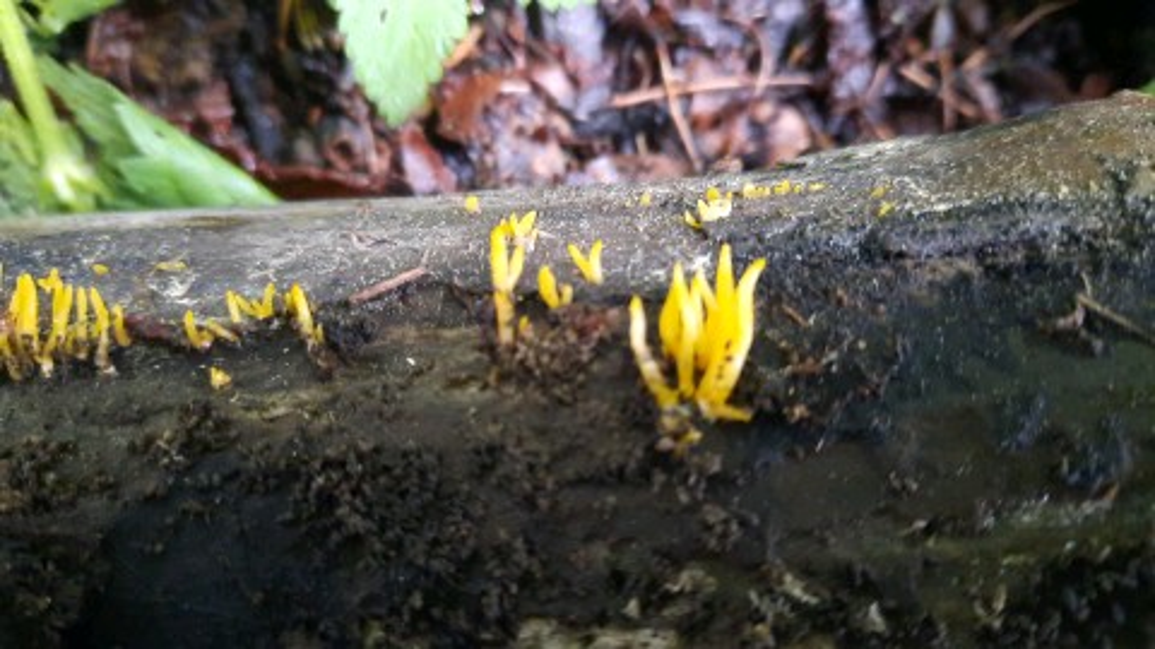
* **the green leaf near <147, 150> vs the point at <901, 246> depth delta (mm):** 51
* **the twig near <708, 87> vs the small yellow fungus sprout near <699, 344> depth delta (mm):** 100
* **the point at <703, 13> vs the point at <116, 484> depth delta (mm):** 94
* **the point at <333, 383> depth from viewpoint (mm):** 125
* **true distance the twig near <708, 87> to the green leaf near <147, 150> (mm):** 79
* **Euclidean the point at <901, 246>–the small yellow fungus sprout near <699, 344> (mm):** 21
